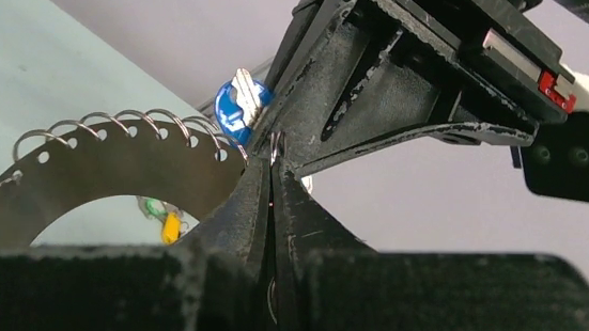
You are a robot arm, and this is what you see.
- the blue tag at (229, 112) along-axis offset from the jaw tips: 23 millimeters
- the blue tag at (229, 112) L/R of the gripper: Left
